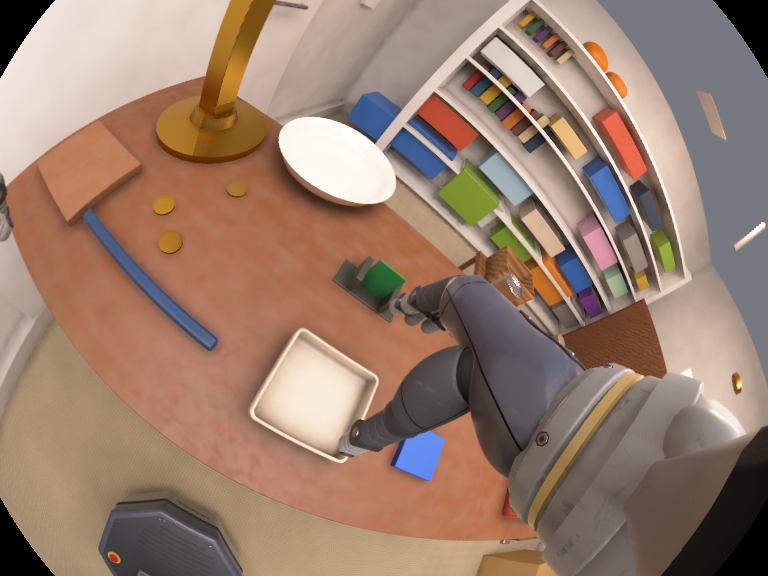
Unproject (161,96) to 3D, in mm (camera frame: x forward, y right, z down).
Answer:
(379, -583, -502)

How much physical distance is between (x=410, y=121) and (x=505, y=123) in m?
0.785

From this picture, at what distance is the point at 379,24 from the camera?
1.393m

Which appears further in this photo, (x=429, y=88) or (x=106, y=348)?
(x=429, y=88)

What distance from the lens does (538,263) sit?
90.12 inches

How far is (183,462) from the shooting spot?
0.645 metres

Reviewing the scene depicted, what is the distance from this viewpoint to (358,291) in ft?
1.617

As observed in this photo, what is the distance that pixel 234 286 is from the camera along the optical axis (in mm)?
363

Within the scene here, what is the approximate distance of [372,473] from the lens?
0.354 m

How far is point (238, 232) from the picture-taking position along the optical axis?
40.1 centimetres

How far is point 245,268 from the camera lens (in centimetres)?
38.6

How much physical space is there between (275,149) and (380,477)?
2.326ft

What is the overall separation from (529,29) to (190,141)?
2.274 meters

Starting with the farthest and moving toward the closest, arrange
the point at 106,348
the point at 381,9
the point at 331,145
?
the point at 381,9 → the point at 331,145 → the point at 106,348

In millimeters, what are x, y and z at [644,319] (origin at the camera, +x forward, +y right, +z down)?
(1693, 2591, 313)

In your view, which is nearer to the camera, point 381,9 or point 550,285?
point 381,9

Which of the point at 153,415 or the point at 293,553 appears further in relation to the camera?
the point at 293,553

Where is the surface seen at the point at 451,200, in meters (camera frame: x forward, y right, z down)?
(2.189, 0.596, -0.772)

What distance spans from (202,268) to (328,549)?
1.280 metres

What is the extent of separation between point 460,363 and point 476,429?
0.026m

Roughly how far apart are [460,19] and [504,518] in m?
3.092

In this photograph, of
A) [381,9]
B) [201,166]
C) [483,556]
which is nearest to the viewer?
[201,166]

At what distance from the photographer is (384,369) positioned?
0.456 meters
